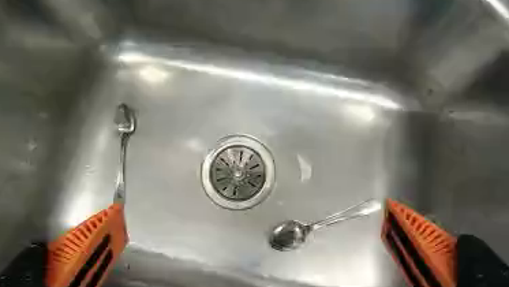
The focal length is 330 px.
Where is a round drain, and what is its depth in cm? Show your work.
Position in the image: (240, 166)
Endpoints: (237, 135), (237, 208)
Apparent size = 208 - 135 = 73 px
Actual size ~ 11.0 cm
Distance = focal length * actual size / apparent size = 330 * 11.0 / 73 = 49.7 cm
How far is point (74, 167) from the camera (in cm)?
48.1
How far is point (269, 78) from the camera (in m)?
0.51
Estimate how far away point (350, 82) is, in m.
0.50
